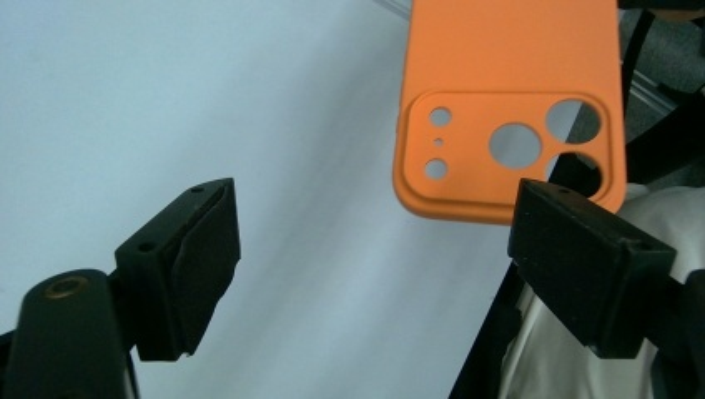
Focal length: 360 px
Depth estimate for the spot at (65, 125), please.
24 cm

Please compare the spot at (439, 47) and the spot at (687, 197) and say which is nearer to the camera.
the spot at (439, 47)

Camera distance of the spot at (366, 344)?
23 cm

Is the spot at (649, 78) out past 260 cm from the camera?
no

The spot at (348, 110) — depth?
27 cm

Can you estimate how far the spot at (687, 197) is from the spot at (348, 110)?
26 cm

